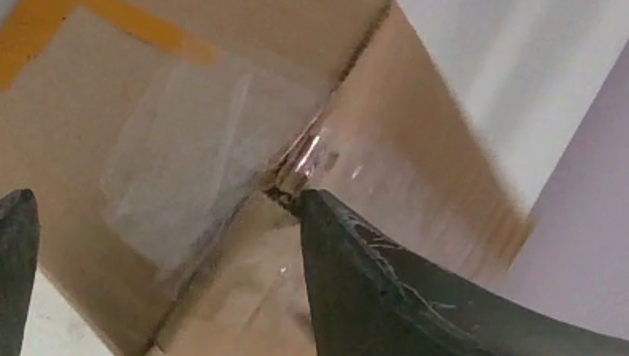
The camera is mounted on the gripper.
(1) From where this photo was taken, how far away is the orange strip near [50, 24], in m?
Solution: 0.192 m
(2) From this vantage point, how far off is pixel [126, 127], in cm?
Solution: 16.9 cm
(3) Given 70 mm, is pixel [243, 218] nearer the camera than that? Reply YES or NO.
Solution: NO
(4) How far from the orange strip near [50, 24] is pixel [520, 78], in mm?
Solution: 434 mm
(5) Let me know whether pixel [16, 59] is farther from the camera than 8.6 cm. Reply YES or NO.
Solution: YES
